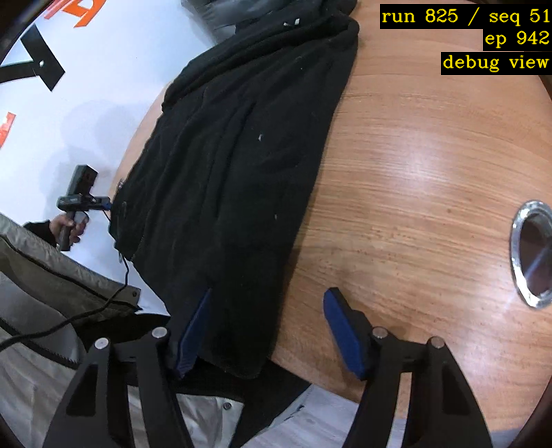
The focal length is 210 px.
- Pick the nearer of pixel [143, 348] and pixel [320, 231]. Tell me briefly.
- Pixel [143, 348], by the look of it.
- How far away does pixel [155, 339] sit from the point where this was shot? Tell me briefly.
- 7 centimetres.
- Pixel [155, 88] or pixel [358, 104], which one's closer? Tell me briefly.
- The nearer one is pixel [358, 104].
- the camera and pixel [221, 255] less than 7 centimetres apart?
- No
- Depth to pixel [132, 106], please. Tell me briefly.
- Around 69 centimetres.
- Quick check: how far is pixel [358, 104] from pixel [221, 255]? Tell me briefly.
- Estimated: 18 centimetres.
